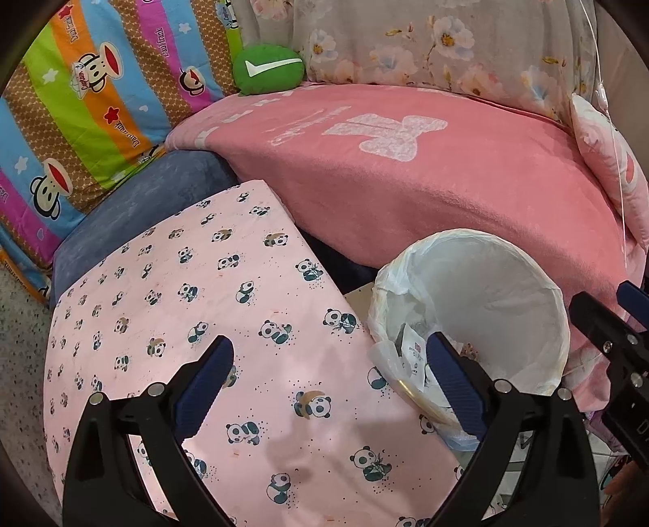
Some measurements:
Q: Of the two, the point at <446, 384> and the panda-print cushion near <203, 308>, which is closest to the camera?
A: the point at <446, 384>
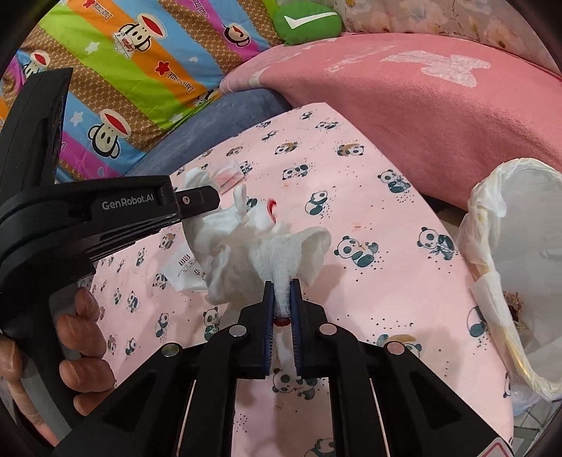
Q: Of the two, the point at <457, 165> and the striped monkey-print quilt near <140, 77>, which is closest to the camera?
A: the point at <457, 165>
